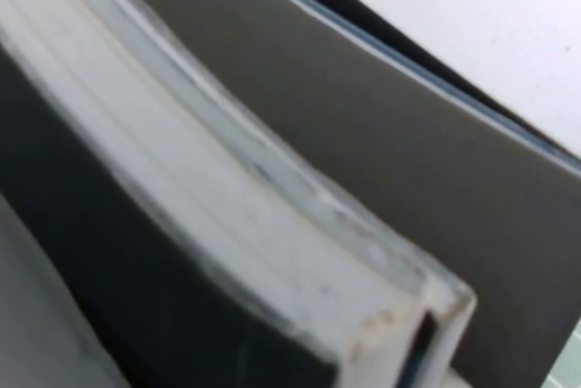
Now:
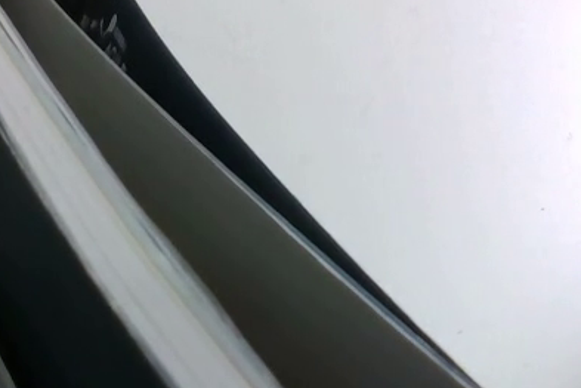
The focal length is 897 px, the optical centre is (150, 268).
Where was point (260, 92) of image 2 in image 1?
out of view
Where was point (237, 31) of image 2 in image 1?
out of view
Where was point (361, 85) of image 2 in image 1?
out of view
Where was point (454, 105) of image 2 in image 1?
out of view
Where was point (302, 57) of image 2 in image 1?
out of view
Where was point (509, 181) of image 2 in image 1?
out of view
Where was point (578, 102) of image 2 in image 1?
out of view
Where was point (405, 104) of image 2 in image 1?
out of view
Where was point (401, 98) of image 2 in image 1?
out of view
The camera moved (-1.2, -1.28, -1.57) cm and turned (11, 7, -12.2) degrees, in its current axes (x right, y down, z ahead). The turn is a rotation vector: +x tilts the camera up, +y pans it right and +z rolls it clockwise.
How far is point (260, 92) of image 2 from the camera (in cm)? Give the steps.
Match in image 1: out of view, so can't triangulate
Estimated depth: about 37.0 cm
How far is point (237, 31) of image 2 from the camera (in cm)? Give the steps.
Match in image 1: out of view, so can't triangulate
Estimated depth: about 34.3 cm
